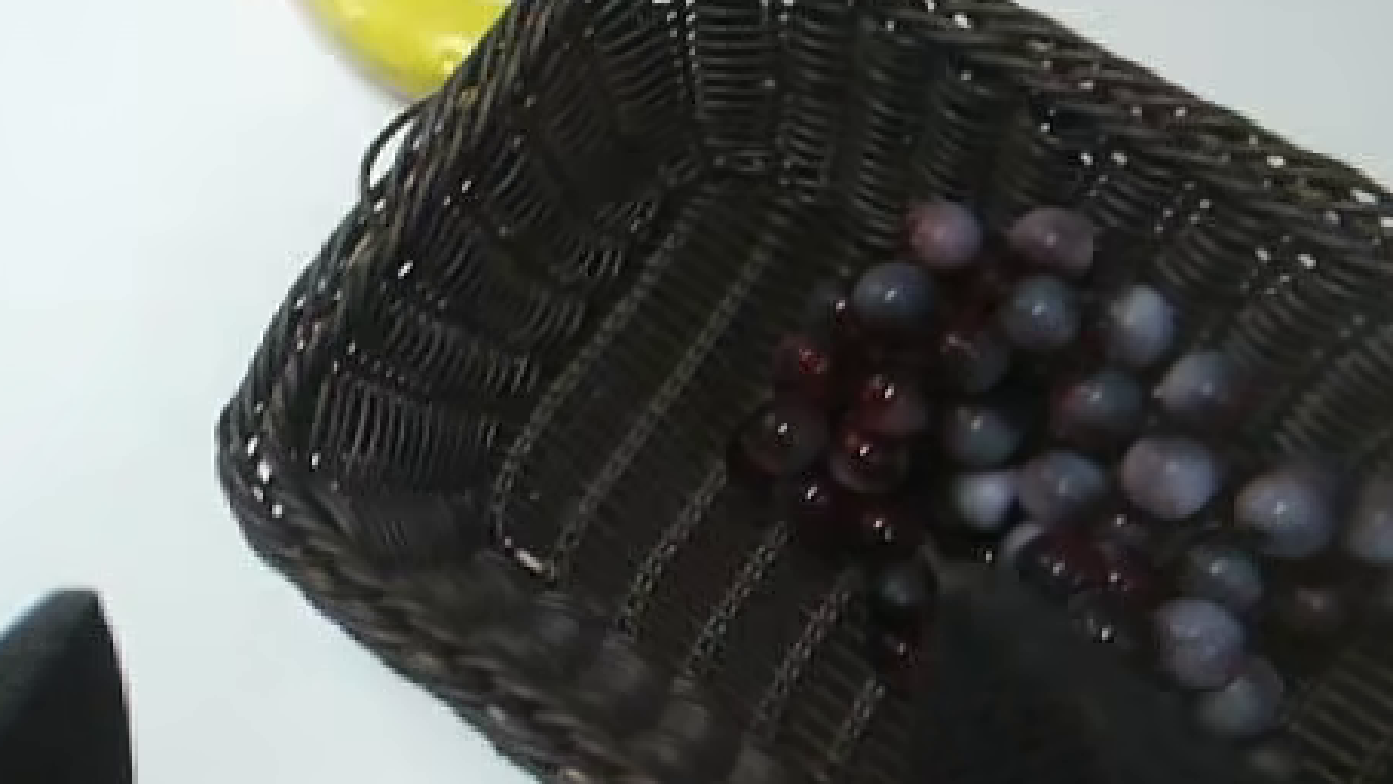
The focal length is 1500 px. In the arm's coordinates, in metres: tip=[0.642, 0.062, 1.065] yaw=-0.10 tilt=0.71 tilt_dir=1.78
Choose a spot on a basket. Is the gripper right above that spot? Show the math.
Basket: at (473, 543)
Where the gripper would land: (771, 738)
Offset right in the picture: about -0.076 m
Offset up in the picture: about 0.052 m
Picture right, in the arm's axes = (cos(yaw), sin(yaw)) = (cos(-0.10), sin(-0.10)) = (0.995, -0.100)
Picture up, in the arm's axes = (-sin(yaw), cos(yaw)) = (0.100, 0.995)
Move = offset right * picture right + offset up * picture up = -0.076 * (0.995, -0.100) + 0.052 * (0.100, 0.995) = (-0.070, 0.059) m
New position = tip + move = (0.642, 0.062) + (-0.070, 0.059) = (0.572, 0.121) m
Distance to move = sqrt((-0.070)^2 + 0.059^2) = 0.092 m
Lined up (within 0.02 m)? 0.092 >= 0.02, so no
